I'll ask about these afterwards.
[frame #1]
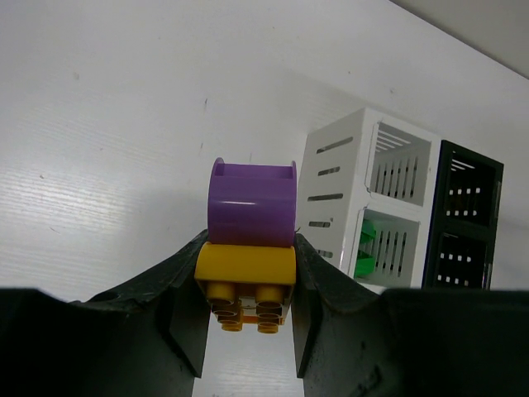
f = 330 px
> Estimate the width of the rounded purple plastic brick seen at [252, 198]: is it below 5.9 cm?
yes
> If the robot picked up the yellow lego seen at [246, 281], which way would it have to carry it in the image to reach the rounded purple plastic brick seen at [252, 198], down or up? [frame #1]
up
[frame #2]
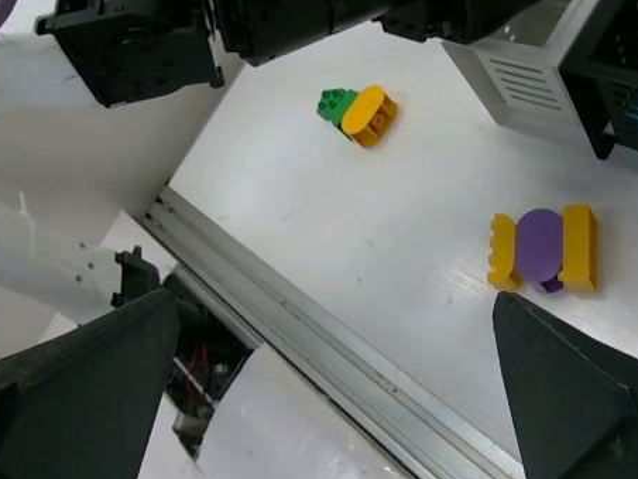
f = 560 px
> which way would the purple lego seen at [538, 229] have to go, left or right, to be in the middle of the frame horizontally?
left
